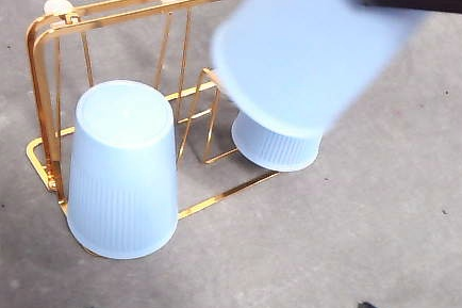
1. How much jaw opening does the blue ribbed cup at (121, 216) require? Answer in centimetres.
It measures about 6.6 centimetres.
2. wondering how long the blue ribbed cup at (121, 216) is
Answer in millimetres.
About 126 millimetres, I think.
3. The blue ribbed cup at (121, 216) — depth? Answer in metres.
Depth: 0.319 metres.
